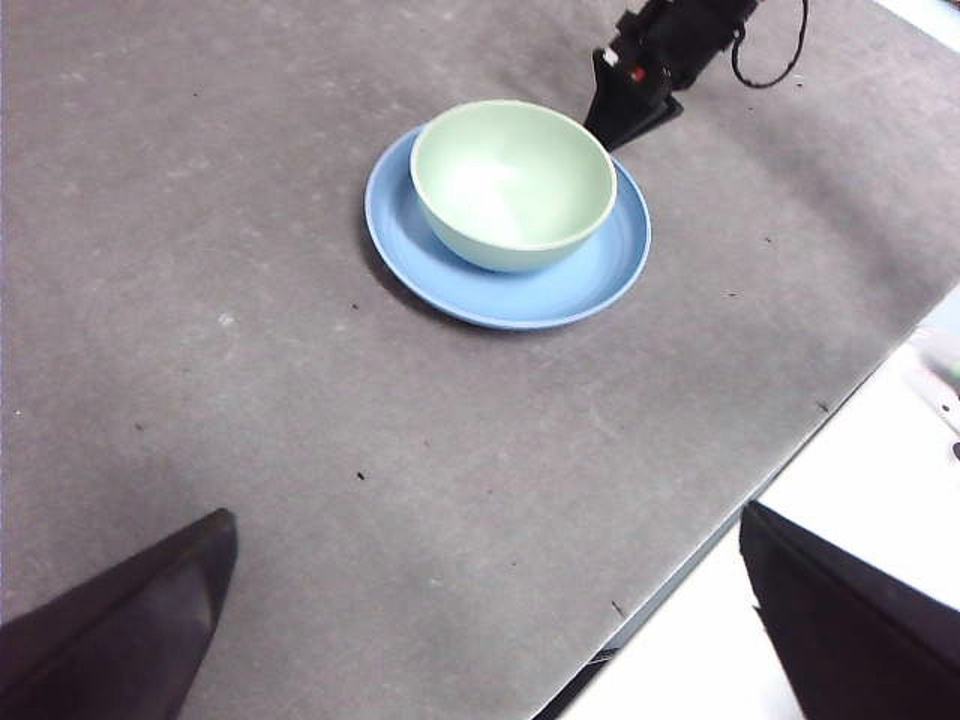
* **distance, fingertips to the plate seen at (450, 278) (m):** 0.36
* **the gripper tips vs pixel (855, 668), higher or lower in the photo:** higher
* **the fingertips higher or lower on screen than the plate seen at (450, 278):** lower
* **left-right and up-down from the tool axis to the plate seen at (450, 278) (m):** left: 0.03 / down: 0.04
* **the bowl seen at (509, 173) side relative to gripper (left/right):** right
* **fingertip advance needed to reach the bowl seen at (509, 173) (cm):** 45
